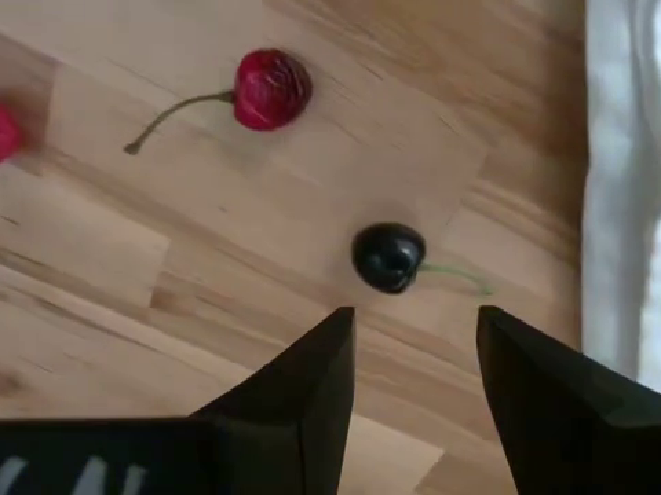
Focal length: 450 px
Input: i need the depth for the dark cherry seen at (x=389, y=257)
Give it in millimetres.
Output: 143 mm
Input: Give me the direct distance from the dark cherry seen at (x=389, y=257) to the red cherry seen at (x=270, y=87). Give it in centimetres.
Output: 6.2 cm
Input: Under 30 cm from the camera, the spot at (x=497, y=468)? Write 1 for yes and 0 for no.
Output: 1
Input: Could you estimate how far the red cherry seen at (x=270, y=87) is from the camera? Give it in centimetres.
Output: 13.0 cm
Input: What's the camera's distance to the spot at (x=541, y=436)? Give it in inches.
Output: 2.7 in
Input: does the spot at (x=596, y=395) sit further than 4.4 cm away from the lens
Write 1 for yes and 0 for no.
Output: 1
